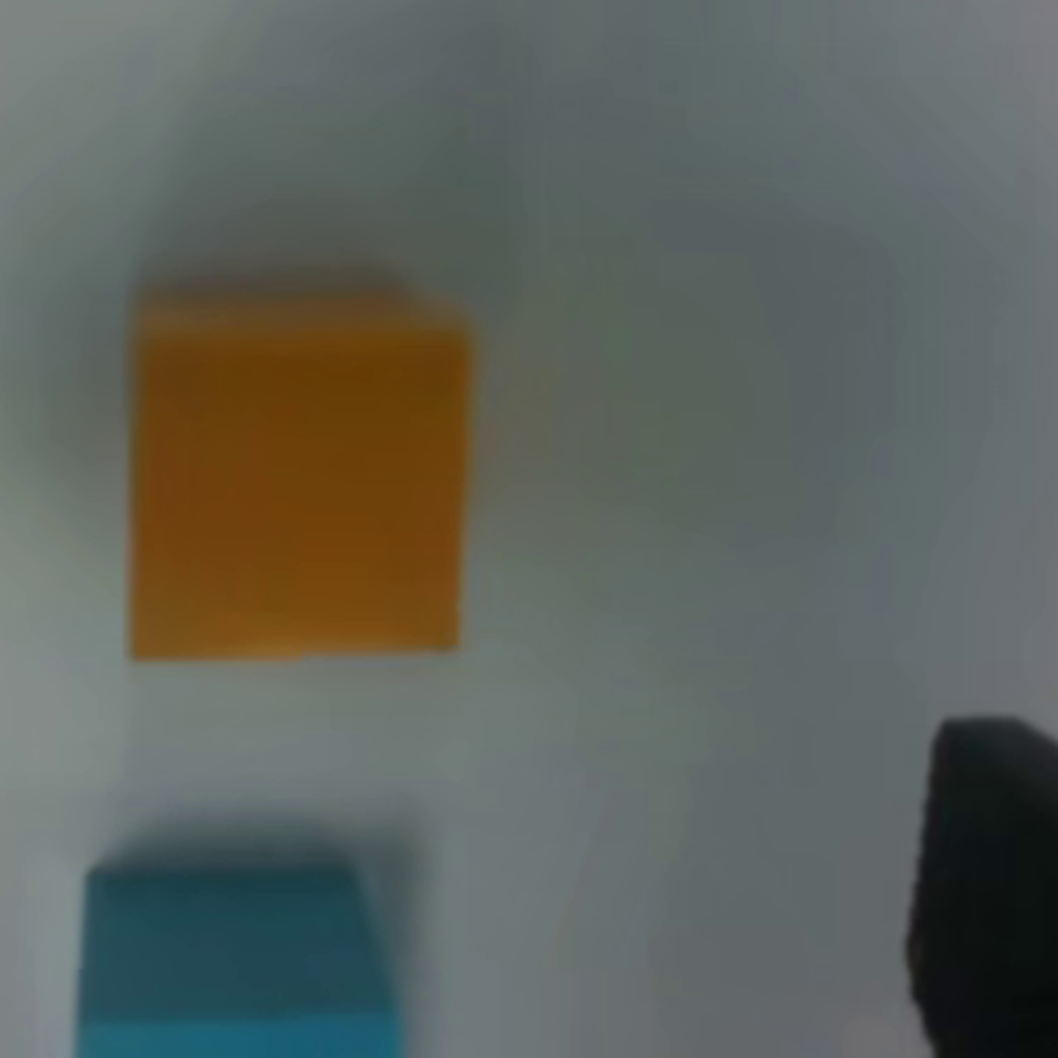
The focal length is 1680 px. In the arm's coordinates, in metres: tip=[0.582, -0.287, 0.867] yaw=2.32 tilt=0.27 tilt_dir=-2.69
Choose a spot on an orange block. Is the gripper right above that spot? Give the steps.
Orange block: pixel (297, 422)
Where the gripper would land: (278, 574)
Error right in the picture ≈ 0.002 m
Error up in the picture ≈ 0.018 m
Picture right, in the arm's axes = (cos(yaw), sin(yaw)) = (cos(2.32), sin(2.32)) = (-0.681, 0.732)
Picture up, in the arm's axes = (-sin(yaw), cos(yaw)) = (-0.732, -0.681)
Move = error right · picture right + error up · picture up = 0.002 · (-0.681, 0.732) + 0.018 · (-0.732, -0.681) = (-0.015, -0.011) m
New position = tip + move = (0.582, -0.287) + (-0.015, -0.011) = (0.567, -0.298) m
Distance to move = √((-0.015)² + (-0.011)²) = 0.019 m
Lined up (within 0.02 m)? 0.019 < 0.02, so yes
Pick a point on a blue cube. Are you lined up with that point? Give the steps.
Blue cube: pixel (241, 961)
Where the gripper would land: (278, 574)
Error right in the picture ≈ -0.004 m
Error up in the picture ≈ -0.056 m
Picture right, in the arm's axes = (cos(yaw), sin(yaw)) = (cos(2.32), sin(2.32)) = (-0.681, 0.732)
Picture up, in the arm's axes = (-sin(yaw), cos(yaw)) = (-0.732, -0.681)
Move = error right · picture right + error up · picture up = -0.004 · (-0.681, 0.732) + (-0.056) · (-0.732, -0.681) = (0.044, 0.035) m
New position = tip + move = (0.582, -0.287) + (0.044, 0.035) = (0.626, -0.252) m
Distance to move = √(0.044² + 0.035²) = 0.056 m
Lined up (within 0.02 m)? 0.056 ≥ 0.02, so no
